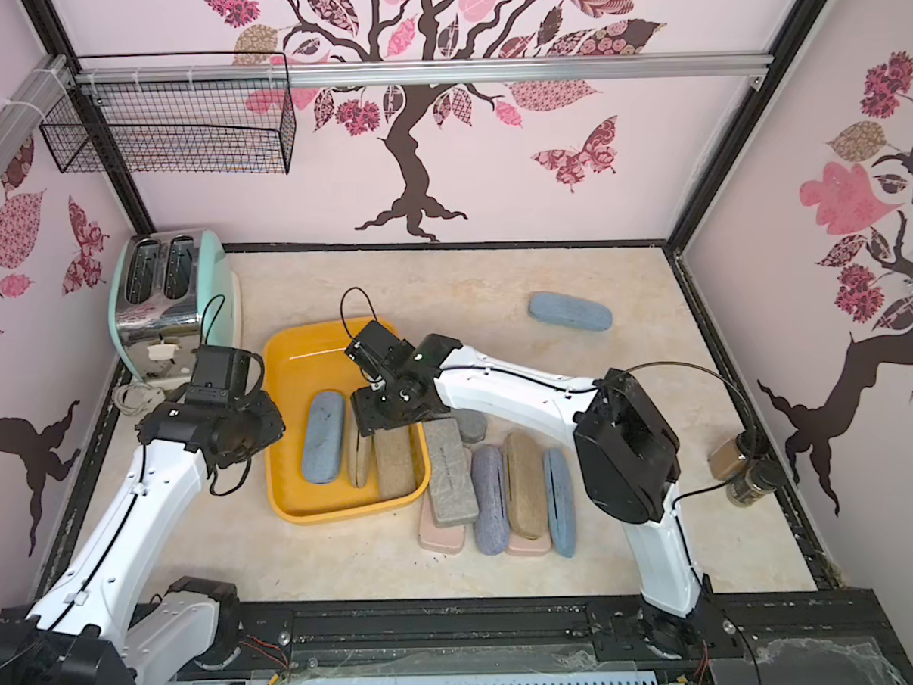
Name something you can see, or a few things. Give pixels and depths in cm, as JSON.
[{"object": "blue glasses case", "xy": [544, 305], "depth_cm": 109.6}, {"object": "black base frame", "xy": [800, 658], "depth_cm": 73.8}, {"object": "dark spice jar", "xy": [746, 487], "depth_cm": 82.9}, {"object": "lavender glasses case", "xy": [490, 486], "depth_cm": 83.3}, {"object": "grey rectangular glasses case", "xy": [453, 483], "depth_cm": 83.1}, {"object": "brown spice jar", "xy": [733, 456], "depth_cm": 84.7}]
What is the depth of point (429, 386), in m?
0.63
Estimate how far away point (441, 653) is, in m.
0.74
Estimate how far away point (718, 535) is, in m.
0.85
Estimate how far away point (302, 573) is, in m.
0.81
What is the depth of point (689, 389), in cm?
100.5
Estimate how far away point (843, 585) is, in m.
0.83
